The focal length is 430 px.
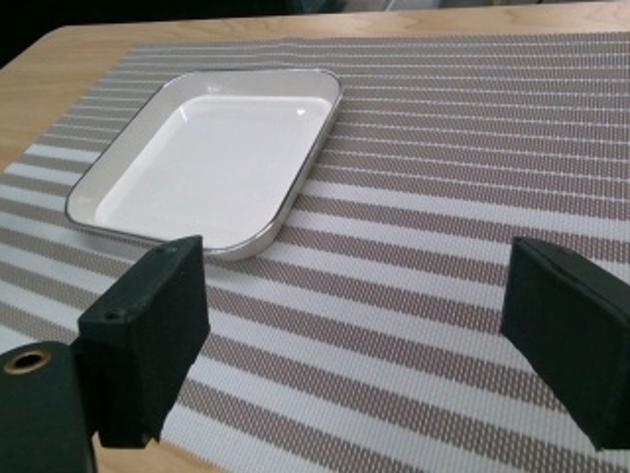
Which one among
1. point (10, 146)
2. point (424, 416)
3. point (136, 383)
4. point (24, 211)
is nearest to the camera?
point (136, 383)

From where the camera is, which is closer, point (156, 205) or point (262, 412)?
point (262, 412)

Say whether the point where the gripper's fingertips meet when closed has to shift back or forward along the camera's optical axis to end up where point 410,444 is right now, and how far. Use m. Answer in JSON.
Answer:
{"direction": "forward", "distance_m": 0.042}

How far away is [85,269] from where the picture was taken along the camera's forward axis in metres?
0.253

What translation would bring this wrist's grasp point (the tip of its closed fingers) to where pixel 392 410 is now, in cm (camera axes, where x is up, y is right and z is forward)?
(-6.0, 2.0, 5.1)

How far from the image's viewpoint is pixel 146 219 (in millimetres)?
265

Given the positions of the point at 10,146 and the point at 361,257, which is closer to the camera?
the point at 361,257

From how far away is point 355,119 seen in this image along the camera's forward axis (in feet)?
0.896

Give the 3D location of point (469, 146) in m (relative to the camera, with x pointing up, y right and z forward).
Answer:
(0.049, 0.085, 0.234)

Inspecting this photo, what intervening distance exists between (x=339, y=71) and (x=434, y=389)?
23.3 centimetres

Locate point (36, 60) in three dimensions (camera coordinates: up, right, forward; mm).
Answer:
(196, -310, 476)

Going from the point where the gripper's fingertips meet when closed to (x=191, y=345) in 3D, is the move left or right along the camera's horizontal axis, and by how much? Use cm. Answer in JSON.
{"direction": "left", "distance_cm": 3.6}

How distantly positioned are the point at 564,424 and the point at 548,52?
0.225m

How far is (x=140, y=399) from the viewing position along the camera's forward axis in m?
0.068

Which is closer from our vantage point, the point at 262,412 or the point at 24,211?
the point at 262,412

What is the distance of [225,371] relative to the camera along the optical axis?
0.626 feet

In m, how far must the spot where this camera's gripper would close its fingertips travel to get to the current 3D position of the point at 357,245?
0.101

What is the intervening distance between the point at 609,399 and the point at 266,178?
217 mm

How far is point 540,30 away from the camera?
0.281 metres

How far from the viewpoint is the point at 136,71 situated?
395mm

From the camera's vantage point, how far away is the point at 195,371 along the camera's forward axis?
195mm

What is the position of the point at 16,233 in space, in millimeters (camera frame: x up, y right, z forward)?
(2, -203, 292)

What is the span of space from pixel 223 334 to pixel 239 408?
0.121 ft

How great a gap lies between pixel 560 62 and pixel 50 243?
0.339m

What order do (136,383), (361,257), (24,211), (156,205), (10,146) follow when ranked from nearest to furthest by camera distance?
(136,383) < (361,257) < (156,205) < (24,211) < (10,146)

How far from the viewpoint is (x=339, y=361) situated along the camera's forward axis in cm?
18.0
